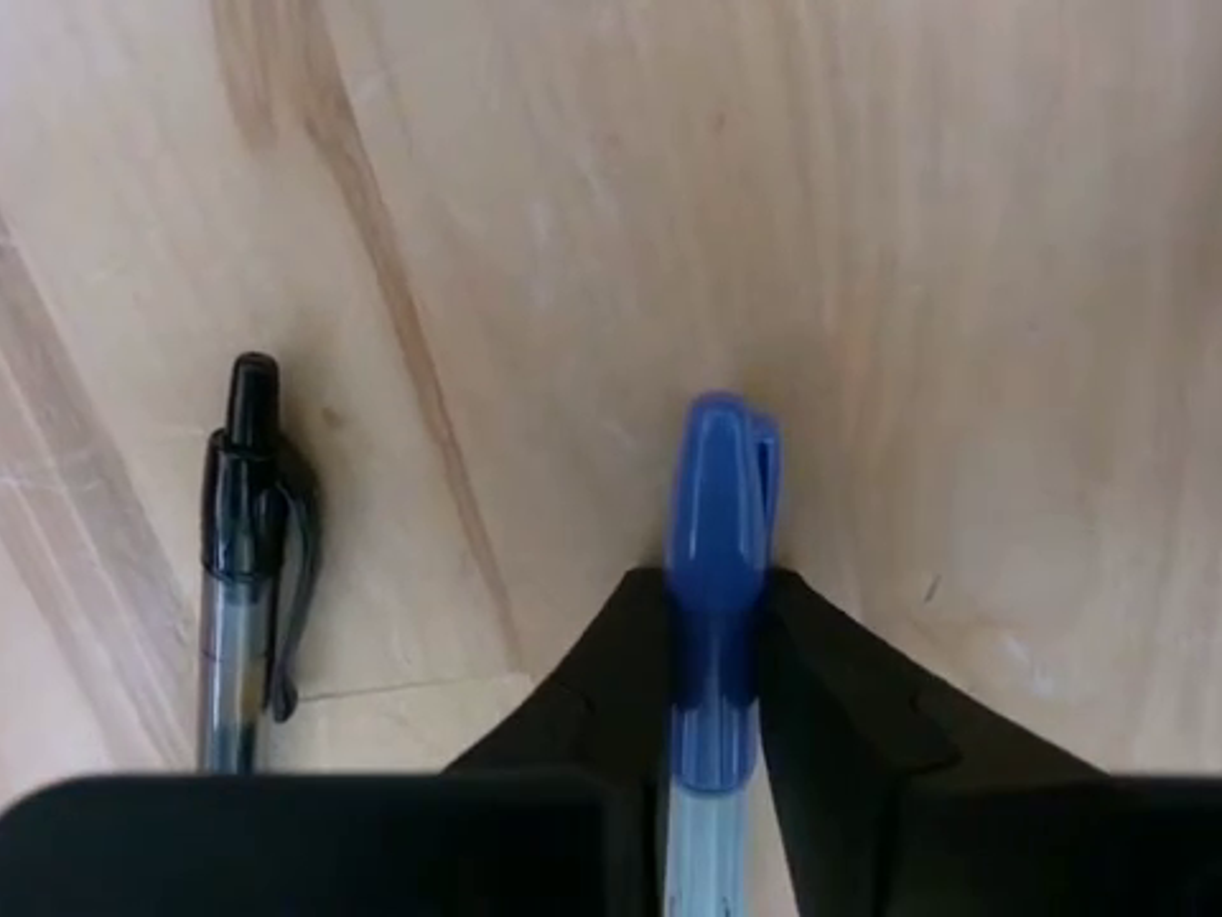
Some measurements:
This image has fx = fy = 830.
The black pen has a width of 1.4 cm.
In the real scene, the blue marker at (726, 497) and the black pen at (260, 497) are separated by 5.7 cm, point to point.
